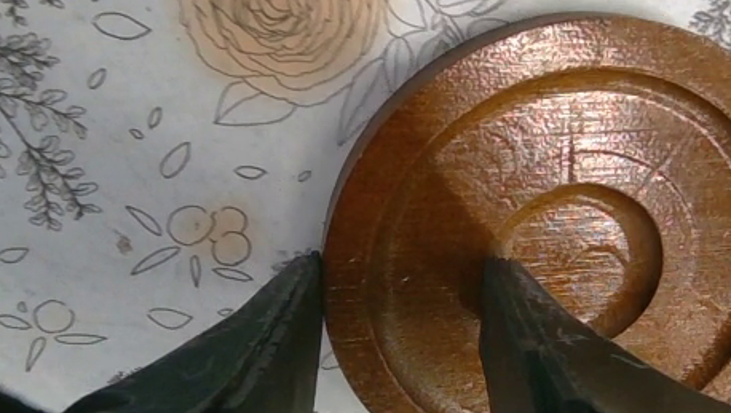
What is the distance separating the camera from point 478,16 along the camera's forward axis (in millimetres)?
135

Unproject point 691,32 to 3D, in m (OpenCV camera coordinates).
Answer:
(0.068, -0.036, 0.137)

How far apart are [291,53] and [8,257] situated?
7.3 centimetres

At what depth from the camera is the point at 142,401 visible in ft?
0.24

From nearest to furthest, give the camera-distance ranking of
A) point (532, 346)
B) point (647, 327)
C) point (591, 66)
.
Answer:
point (532, 346) → point (591, 66) → point (647, 327)

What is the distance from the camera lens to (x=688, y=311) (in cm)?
15.1

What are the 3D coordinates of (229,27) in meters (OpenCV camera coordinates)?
(-0.026, -0.034, 0.134)

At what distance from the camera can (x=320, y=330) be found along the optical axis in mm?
107

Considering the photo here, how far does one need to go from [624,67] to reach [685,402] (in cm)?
7.8

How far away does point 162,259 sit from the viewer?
0.15 metres

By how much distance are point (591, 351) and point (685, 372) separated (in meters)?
0.08

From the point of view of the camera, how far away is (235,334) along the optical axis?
9.8 cm

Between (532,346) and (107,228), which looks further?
(107,228)

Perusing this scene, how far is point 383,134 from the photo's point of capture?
0.436ft

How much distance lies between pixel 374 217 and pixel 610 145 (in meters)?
0.05

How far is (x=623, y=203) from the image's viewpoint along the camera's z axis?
0.14 m

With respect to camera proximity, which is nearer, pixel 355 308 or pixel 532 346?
pixel 532 346

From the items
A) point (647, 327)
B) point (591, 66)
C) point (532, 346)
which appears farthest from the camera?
point (647, 327)

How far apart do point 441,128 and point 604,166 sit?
0.116 ft

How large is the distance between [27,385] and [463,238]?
0.335ft

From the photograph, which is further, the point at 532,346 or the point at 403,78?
the point at 403,78

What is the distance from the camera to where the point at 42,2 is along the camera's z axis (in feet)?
0.43

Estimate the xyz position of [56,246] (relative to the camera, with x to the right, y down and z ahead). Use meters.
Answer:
(-0.064, 0.008, 0.148)
